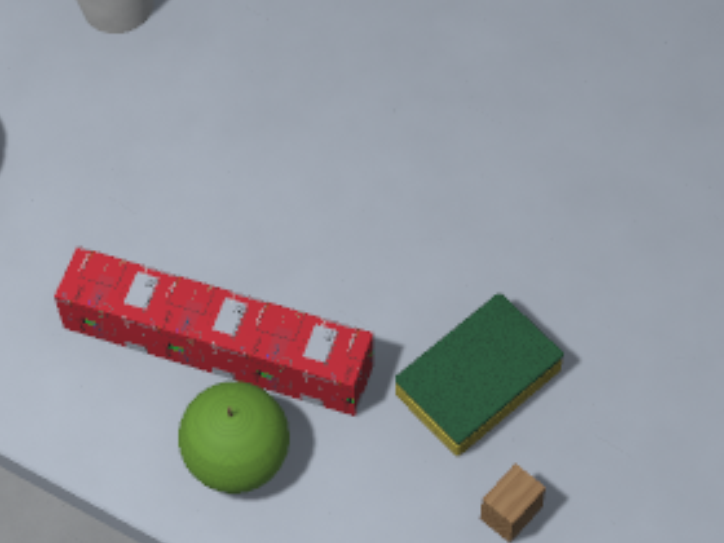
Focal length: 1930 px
quick q: the point at (482, 420) under 2.5 m from the cam? Return a boolean. True
The point at (117, 394) — depth? (Unit: m) 1.24 m.
The point at (285, 368) — depth? (Unit: m) 1.20 m.
Say whether the point at (159, 138) is located less than 2 m from the camera that shot this. Return a boolean. True
Compute the depth of the point at (678, 179) in camera coordinates. (Unit: m) 1.31 m.
The point at (497, 340) is how far from the camera? (Unit: m) 1.23 m.
